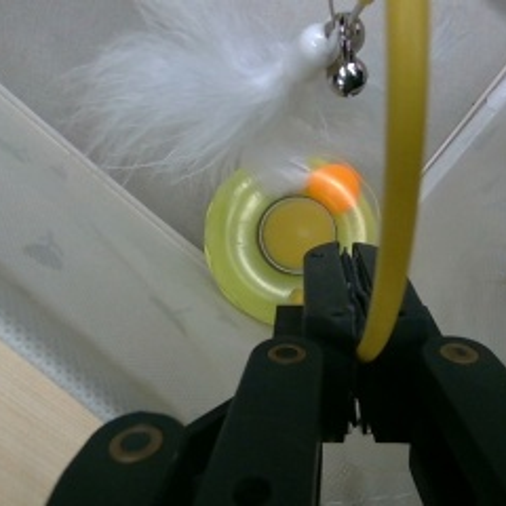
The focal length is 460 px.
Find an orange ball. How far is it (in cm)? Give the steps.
Position in the image: (334, 180)
Endpoints: (306, 189), (359, 189)
Size in the image = 359 - 306 = 53 px
Physical size ≈ 2.5 cm
Distance = focal length × physical size / size in the image = 460 × 2.5 / 53 = 21.7 cm
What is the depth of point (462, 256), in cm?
17.9
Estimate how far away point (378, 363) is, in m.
0.081
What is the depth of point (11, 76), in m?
0.249
